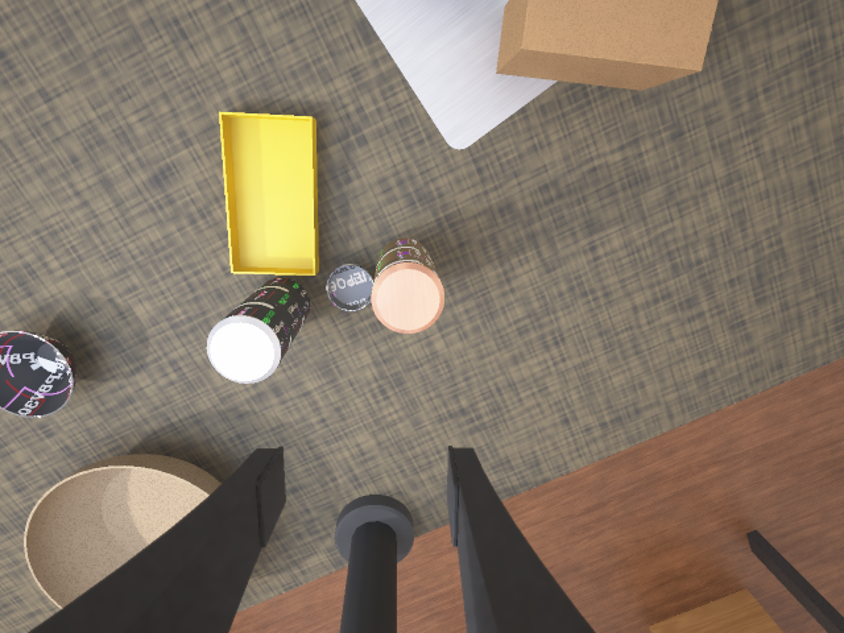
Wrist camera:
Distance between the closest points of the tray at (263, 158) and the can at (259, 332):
0.7 cm
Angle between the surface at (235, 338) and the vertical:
90°
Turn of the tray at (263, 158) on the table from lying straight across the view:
87°
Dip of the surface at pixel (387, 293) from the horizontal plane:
0°
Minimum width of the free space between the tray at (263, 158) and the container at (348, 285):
1.2 cm
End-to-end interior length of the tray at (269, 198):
13.3 cm
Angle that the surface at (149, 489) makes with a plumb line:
90°
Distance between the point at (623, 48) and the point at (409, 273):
22.1 cm
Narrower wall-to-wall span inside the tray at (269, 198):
7.3 cm
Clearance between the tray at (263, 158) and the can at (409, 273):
5.7 cm
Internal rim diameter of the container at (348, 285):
4.3 cm
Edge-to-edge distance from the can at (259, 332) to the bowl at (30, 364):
16.5 cm
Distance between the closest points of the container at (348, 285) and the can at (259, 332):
2.1 cm
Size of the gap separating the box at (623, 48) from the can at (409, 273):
16.2 cm
